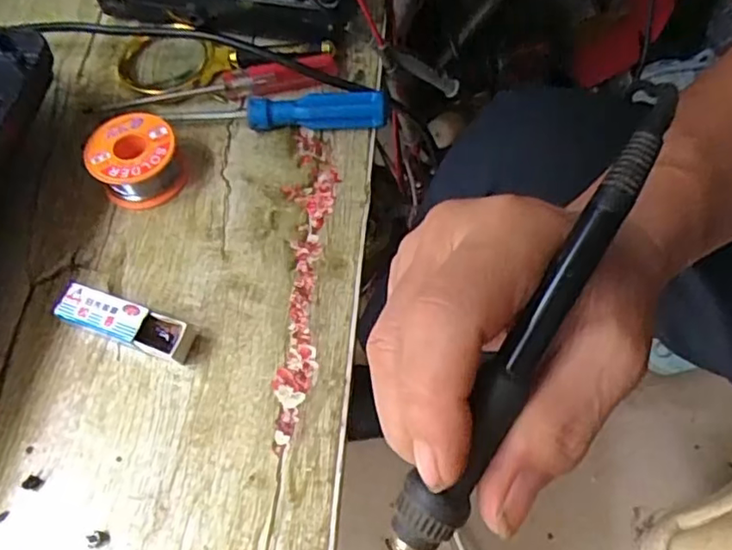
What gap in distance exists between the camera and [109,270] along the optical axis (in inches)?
14.14

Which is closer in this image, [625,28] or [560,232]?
[560,232]

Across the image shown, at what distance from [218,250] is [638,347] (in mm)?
251

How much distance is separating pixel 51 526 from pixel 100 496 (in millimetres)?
25

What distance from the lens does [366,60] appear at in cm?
43.9

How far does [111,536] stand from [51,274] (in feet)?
0.516

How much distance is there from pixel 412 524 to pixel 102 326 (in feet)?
0.707

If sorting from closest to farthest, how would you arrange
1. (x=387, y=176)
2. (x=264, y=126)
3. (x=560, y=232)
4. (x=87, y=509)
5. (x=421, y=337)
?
(x=421, y=337), (x=560, y=232), (x=87, y=509), (x=264, y=126), (x=387, y=176)

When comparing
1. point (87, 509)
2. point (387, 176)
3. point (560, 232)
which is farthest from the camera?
point (387, 176)

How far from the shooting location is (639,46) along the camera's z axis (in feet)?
2.822

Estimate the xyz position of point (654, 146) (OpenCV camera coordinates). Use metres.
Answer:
(0.087, -0.039, 0.182)

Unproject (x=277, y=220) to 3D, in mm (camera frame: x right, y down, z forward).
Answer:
(-55, -34, 373)

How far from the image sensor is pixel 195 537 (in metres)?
0.288

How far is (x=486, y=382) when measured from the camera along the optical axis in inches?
7.01

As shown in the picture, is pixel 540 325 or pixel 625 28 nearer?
pixel 540 325

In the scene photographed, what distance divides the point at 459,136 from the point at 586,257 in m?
0.582

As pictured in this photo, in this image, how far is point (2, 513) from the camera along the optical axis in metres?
0.296

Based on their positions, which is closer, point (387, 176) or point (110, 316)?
point (110, 316)

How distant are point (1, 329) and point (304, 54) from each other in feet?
0.856

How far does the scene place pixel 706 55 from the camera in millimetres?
886

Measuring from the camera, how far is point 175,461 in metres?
0.305

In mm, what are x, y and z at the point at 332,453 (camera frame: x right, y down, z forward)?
(-17, 90, 303)

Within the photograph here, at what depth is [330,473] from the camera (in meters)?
0.299
